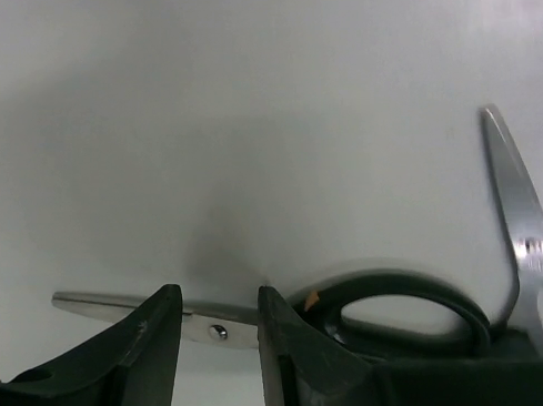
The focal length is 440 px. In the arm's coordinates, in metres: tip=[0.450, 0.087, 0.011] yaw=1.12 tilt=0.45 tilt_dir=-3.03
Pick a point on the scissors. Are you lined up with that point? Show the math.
Scissors: at (519, 335)
Going straight down, the gripper lands at: (221, 288)
Offset right in the picture ≈ 0.095 m
Offset up in the picture ≈ -0.001 m
Picture right, in the arm's axes = (cos(yaw), sin(yaw)) = (cos(1.12), sin(1.12)) = (0.436, 0.900)
Picture up, in the arm's axes = (-sin(yaw), cos(yaw)) = (-0.900, 0.436)
Move = offset right * picture right + offset up * picture up = 0.095 * (0.436, 0.900) + (-0.001) * (-0.900, 0.436) = (0.042, 0.085) m
New position = tip + move = (0.450, 0.087) + (0.042, 0.085) = (0.492, 0.172) m
Length of the move = sqrt(0.042^2 + 0.085^2) = 0.095 m
Lined up (within 0.02 m)? 0.095 >= 0.02, so no
